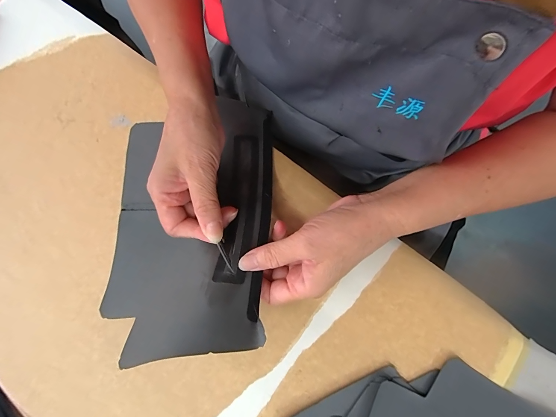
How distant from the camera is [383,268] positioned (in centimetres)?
29.3

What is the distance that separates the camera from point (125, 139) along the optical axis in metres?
0.32

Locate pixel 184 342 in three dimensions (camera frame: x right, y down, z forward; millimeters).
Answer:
(-73, 104, 216)

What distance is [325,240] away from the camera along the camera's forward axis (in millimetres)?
216

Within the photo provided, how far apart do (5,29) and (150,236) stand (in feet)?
1.17

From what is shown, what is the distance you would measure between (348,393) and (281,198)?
19.8 cm

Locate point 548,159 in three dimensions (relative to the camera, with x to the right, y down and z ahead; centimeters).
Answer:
(21.1, -3.8, 22.8)

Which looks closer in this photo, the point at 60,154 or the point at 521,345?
the point at 521,345

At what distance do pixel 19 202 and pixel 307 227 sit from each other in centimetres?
31.2

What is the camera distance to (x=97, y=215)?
0.30 m

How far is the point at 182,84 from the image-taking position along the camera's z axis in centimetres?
25.0

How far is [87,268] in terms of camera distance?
0.29 metres

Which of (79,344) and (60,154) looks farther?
(60,154)

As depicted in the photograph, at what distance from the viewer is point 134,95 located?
0.34 metres

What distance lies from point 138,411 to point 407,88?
355 millimetres

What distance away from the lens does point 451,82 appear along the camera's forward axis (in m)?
0.19

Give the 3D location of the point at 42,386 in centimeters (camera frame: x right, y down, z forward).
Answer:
(-22.2, 16.7, 25.6)

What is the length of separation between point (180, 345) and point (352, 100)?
0.788 feet

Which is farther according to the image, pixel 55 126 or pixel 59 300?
pixel 55 126

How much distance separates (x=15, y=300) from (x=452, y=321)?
43.2cm

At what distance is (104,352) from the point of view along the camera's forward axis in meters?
0.27
